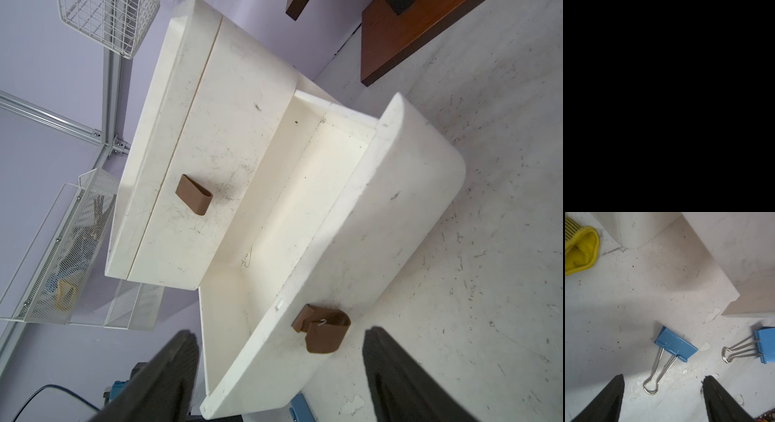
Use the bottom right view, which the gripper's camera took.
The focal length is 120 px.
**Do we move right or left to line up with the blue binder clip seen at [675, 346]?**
right

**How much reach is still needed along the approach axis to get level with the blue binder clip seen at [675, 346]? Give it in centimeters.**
5.8 cm

